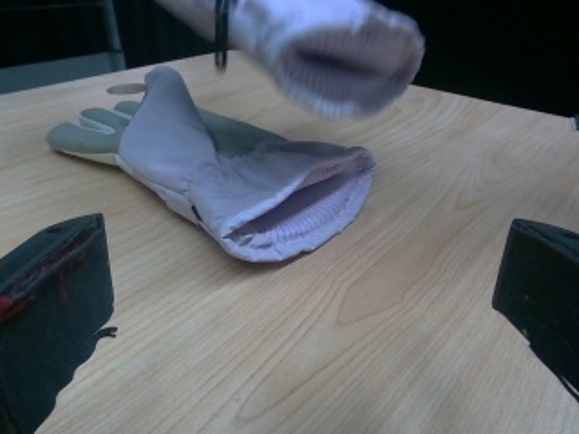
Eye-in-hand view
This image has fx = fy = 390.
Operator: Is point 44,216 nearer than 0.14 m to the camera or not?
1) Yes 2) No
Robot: 2)
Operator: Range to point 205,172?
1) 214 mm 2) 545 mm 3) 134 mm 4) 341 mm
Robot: 1)
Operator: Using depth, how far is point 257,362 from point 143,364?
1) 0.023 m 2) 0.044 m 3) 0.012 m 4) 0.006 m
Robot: 2)
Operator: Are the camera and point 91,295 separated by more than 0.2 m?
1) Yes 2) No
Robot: 2)
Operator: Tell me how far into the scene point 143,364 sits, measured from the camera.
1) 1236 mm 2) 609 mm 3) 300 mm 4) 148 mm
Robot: 4)
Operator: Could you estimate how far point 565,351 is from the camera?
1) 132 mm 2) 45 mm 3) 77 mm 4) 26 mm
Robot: 3)
